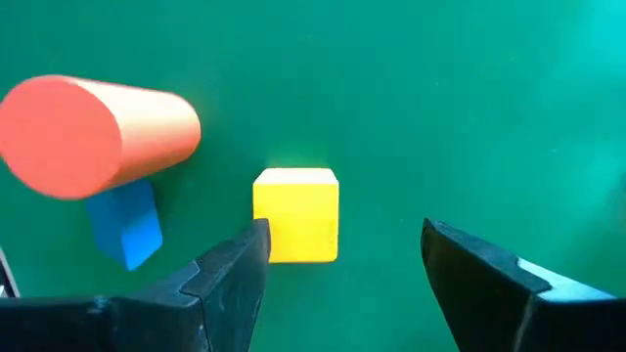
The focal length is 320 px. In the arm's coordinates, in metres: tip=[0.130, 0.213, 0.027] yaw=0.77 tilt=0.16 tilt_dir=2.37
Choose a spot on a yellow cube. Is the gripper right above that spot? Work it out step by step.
Yellow cube: pixel (296, 215)
Where the gripper would land: (344, 205)
Offset right in the image ≈ -0.018 m
Offset up in the image ≈ 0.005 m, ignoring height (the point only appears below the landing spot because of the viewpoint)
Image right, in the arm's axes = (cos(yaw), sin(yaw)) = (cos(0.77), sin(0.77)) = (0.718, 0.696)
Image up, in the arm's axes = (-sin(yaw), cos(yaw)) = (-0.696, 0.718)
Move = offset right × image right + offset up × image up = -0.018 × (0.718, 0.696) + 0.005 × (-0.696, 0.718) = (-0.016, -0.009) m
New position = tip + move = (0.130, 0.213) + (-0.016, -0.009) = (0.114, 0.204) m
Length of the move = √((-0.016)² + (-0.009)²) = 0.018 m
Lined up (within 0.02 m)? 0.018 < 0.02, so yes
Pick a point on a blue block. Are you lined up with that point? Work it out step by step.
Blue block: pixel (124, 224)
Where the gripper would land: (344, 205)
Offset right in the image ≈ -0.083 m
Offset up in the image ≈ -0.001 m
Image right, in the arm's axes = (cos(yaw), sin(yaw)) = (cos(0.77), sin(0.77)) = (0.718, 0.696)
Image up, in the arm's axes = (-sin(yaw), cos(yaw)) = (-0.696, 0.718)
Move = offset right × image right + offset up × image up = -0.083 × (0.718, 0.696) + (-0.001) × (-0.696, 0.718) = (-0.059, -0.058) m
New position = tip + move = (0.130, 0.213) + (-0.059, -0.058) = (0.071, 0.155) m
Length of the move = √((-0.059)² + (-0.058)²) = 0.083 m
Lined up (within 0.02 m)? 0.083 ≥ 0.02, so no
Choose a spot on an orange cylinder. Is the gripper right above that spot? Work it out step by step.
Orange cylinder: pixel (98, 137)
Where the gripper would land: (344, 205)
Offset right in the image ≈ -0.063 m
Offset up in the image ≈ 0.034 m
Image right, in the arm's axes = (cos(yaw), sin(yaw)) = (cos(0.77), sin(0.77)) = (0.718, 0.696)
Image up, in the arm's axes = (-sin(yaw), cos(yaw)) = (-0.696, 0.718)
Move = offset right × image right + offset up × image up = -0.063 × (0.718, 0.696) + 0.034 × (-0.696, 0.718) = (-0.069, -0.019) m
New position = tip + move = (0.130, 0.213) + (-0.069, -0.019) = (0.061, 0.194) m
Length of the move = √((-0.069)² + (-0.019)²) = 0.072 m
Lined up (within 0.02 m)? 0.072 ≥ 0.02, so no
